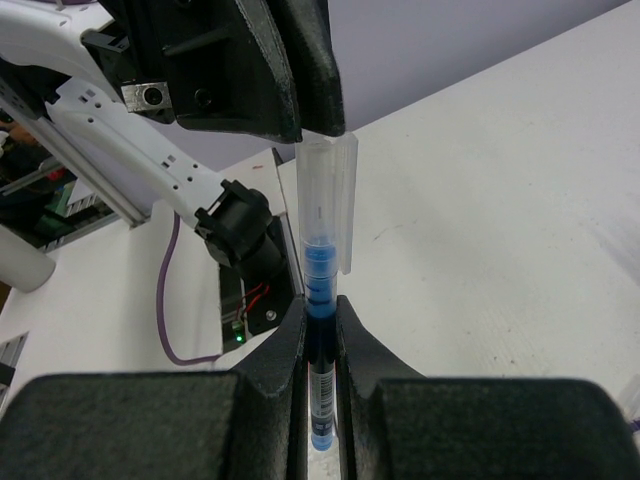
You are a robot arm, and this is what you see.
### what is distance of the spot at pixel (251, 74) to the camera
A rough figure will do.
roughly 8 centimetres

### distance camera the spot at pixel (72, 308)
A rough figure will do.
roughly 68 centimetres

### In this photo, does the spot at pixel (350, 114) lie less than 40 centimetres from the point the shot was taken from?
no

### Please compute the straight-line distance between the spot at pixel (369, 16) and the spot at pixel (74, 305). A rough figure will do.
roughly 70 centimetres

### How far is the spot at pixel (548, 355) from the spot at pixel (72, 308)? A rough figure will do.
roughly 73 centimetres

